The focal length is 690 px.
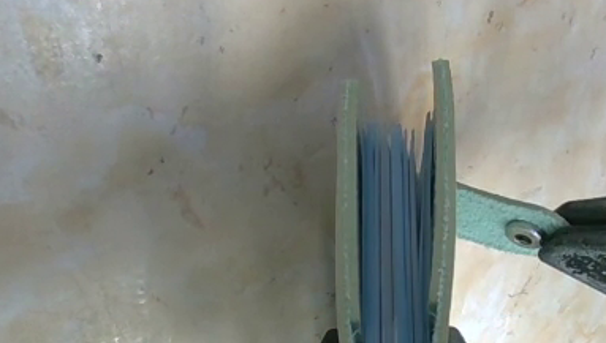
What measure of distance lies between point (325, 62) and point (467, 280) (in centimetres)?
10.6

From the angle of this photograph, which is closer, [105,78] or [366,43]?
[105,78]

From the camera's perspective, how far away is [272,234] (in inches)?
6.16

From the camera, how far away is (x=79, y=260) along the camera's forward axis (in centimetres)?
12.9

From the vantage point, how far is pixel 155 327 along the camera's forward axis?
5.70 inches

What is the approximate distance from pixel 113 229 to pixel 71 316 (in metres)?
0.018

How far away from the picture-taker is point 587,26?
0.682 feet

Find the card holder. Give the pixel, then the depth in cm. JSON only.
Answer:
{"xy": [397, 192], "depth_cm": 11.6}

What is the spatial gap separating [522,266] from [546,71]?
0.249ft

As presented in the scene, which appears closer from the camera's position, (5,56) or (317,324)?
(5,56)

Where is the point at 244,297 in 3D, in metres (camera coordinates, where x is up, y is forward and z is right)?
(-0.029, 0.158, -0.013)

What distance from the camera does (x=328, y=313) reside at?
0.179m

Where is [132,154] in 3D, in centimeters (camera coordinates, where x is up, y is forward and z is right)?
(0.3, 12.7, -3.0)

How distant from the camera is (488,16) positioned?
17.5cm

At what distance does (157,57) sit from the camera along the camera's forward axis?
0.124m

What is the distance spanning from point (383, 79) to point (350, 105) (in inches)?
1.23

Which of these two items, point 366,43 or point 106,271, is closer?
point 106,271

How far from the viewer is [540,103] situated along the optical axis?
0.208 metres
